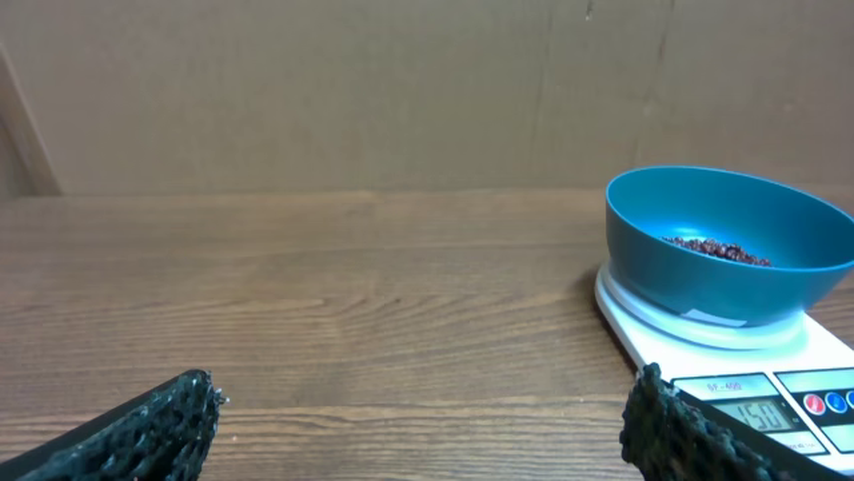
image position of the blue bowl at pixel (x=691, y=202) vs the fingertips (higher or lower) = higher
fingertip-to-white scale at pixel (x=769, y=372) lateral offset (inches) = right 9.1
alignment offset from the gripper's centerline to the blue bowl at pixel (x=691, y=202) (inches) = right 9.6, then down 2.8
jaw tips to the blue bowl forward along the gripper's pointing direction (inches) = 12.0
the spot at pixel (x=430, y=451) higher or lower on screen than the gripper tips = lower
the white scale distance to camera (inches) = 11.5
